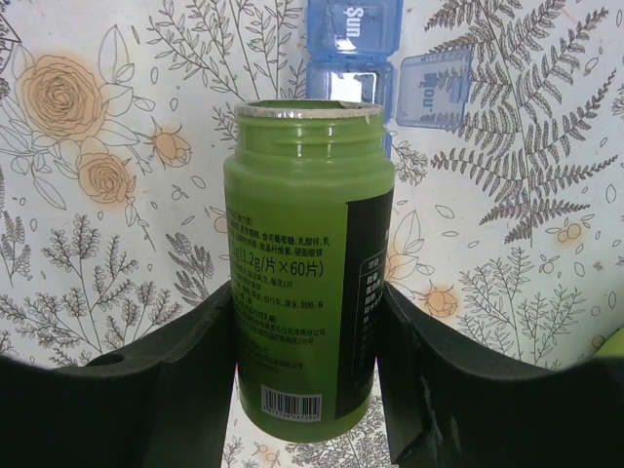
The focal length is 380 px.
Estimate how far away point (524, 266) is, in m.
0.219
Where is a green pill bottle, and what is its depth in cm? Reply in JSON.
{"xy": [308, 177], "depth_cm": 9.0}
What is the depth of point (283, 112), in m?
0.087
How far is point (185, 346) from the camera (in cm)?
8.3
